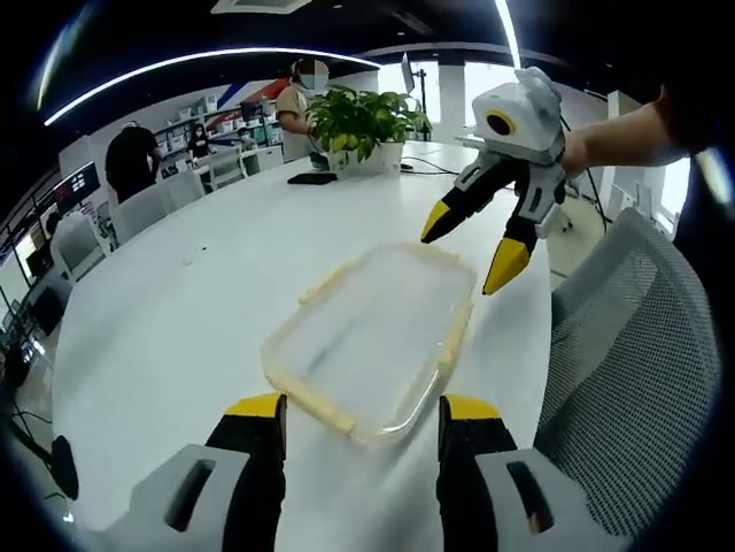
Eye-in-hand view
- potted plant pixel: (356,127)
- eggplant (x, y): Eggplant not visible.
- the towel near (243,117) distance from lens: Not in frame.
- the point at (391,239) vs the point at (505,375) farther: The point at (391,239).
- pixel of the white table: (172,322)
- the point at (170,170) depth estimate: 3371 millimetres.
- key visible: No.
